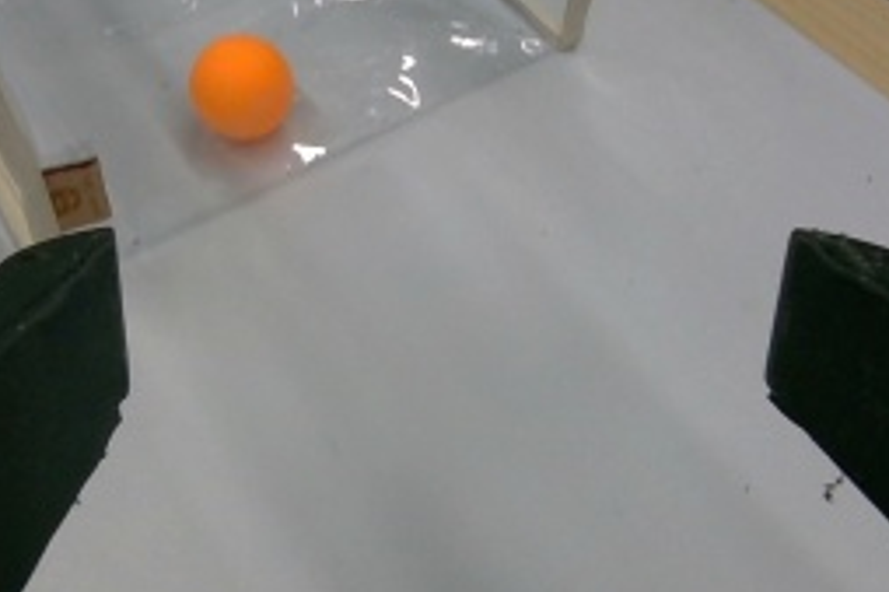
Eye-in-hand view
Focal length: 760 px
Question: Seen in the photo, is the orange ping-pong ball positioned left or right of the small tan label? Format: JSON
Answer: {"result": "right"}

Question: At a 5.5 cm opening, is the orange ping-pong ball too wide for the gripper fingers? Format: JSON
Answer: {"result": false}

Question: Which way does the orange ping-pong ball have to go in the picture to reach the small tan label? Up or down? Format: JSON
Answer: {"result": "down"}

